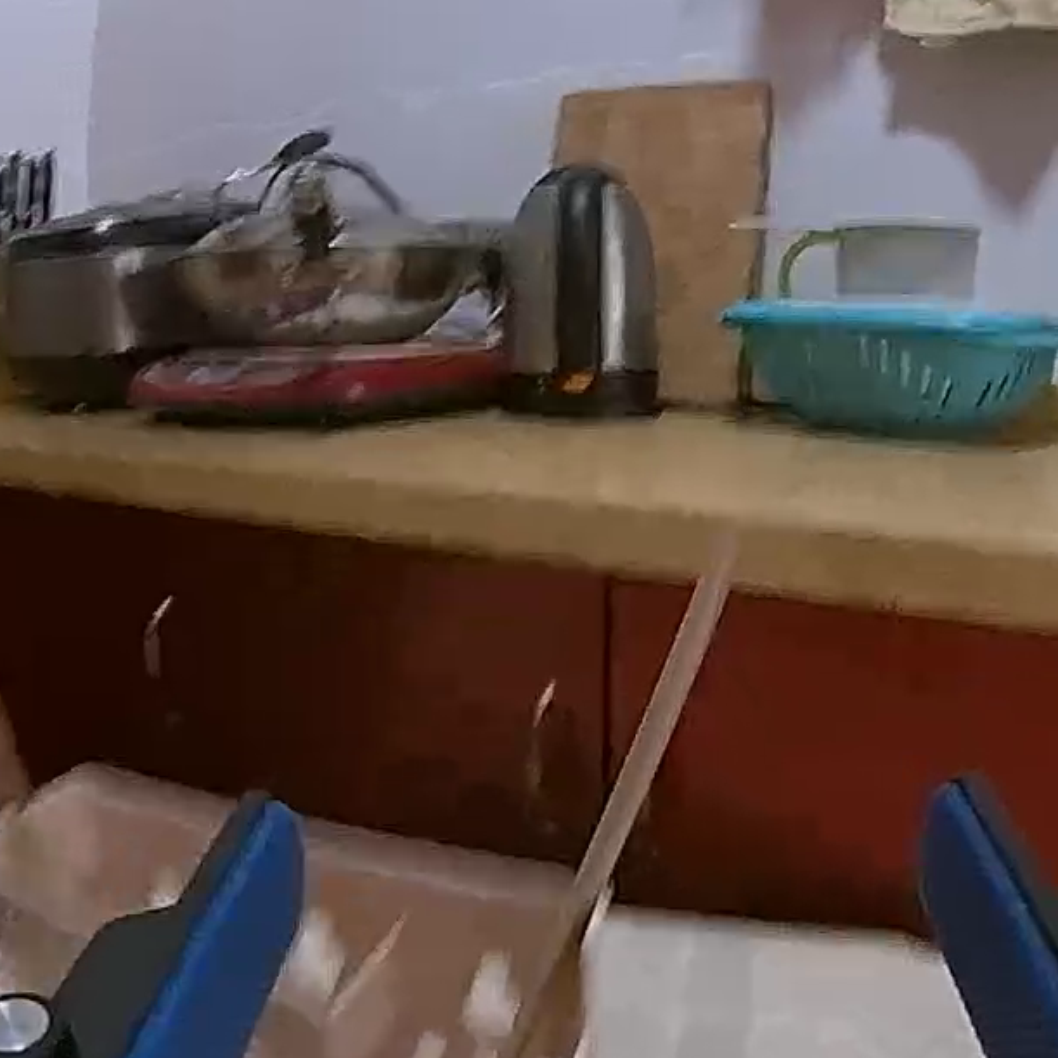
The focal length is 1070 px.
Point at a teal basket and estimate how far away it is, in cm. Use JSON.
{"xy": [861, 366], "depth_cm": 81.2}
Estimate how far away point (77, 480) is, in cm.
80.6
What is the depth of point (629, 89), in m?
1.11
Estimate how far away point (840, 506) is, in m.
0.58
